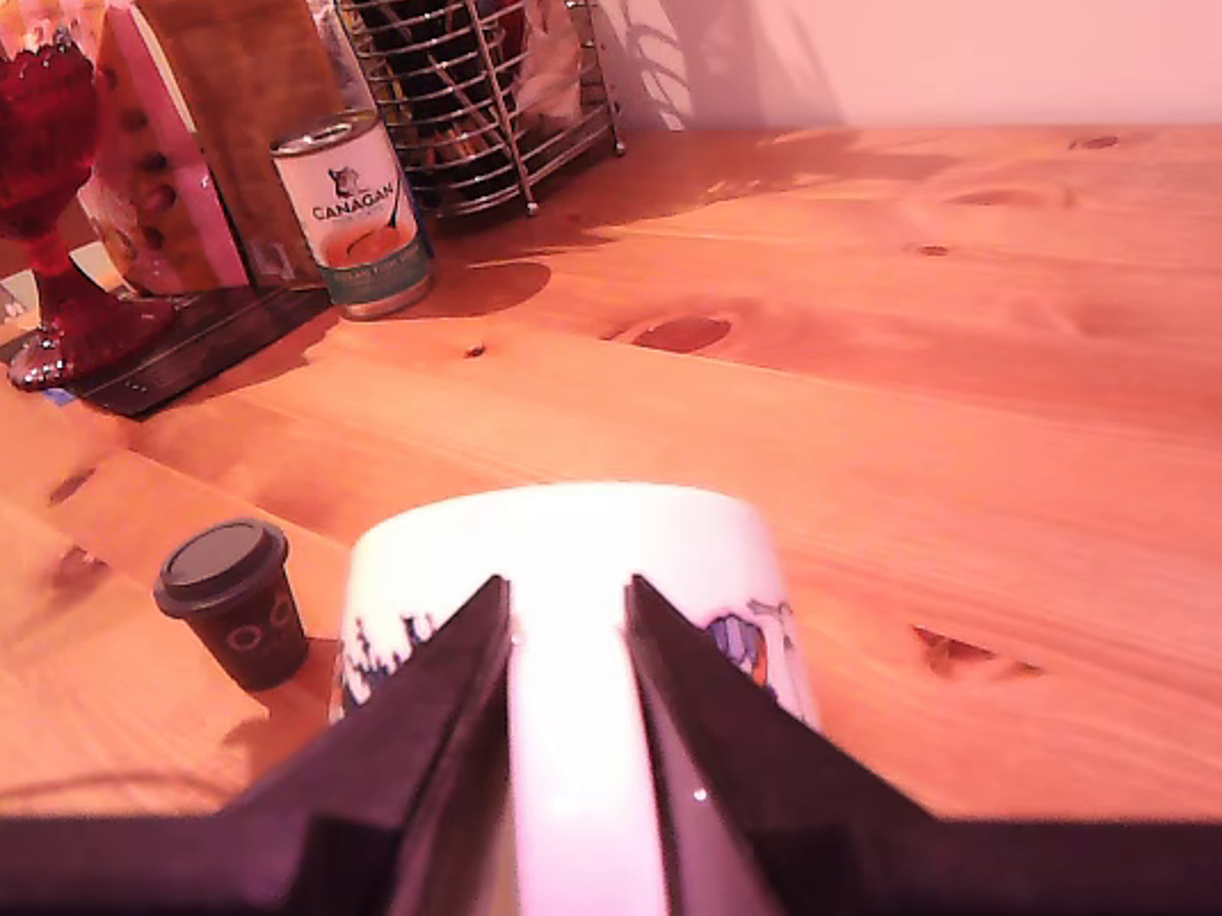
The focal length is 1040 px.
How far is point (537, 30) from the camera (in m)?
0.569
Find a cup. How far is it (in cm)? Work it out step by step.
Location: (222, 581)
Endpoints: (189, 539), (305, 652)
Size in the image = sqrt((305 - 189)**2 + (652 - 539)**2) = 162 px
True size ~ 4.6 cm
Distance from the camera = focal length * true size / size in the image = 1040 * 4.6 / 162 = 29.5 cm
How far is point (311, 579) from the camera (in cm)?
33.5
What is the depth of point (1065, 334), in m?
0.339
